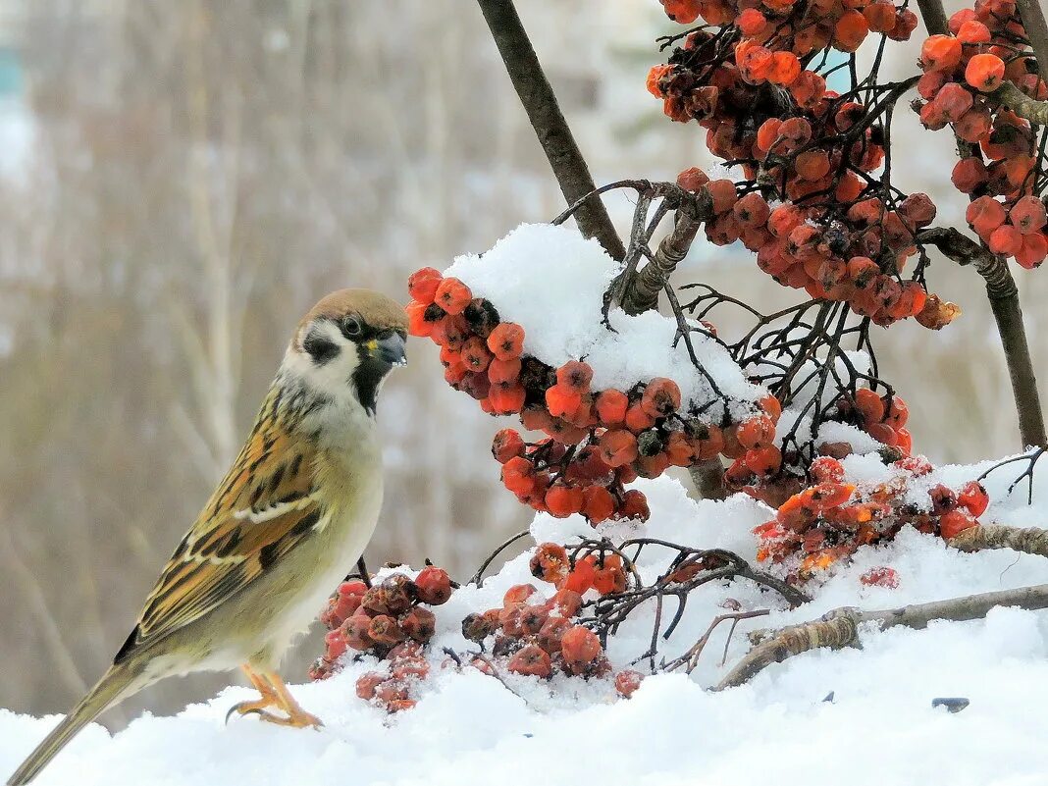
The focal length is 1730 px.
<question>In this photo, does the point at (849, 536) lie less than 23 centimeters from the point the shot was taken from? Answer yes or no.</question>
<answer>No</answer>
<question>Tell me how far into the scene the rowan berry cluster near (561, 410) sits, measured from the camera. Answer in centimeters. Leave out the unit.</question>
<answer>33.8</answer>
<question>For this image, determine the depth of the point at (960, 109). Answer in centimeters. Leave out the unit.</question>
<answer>34.2</answer>
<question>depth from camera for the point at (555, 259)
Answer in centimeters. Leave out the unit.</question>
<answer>35.6</answer>
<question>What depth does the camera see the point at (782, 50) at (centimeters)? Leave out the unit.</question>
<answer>35.7</answer>
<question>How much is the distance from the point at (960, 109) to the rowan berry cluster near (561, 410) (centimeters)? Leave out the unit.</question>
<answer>9.9</answer>
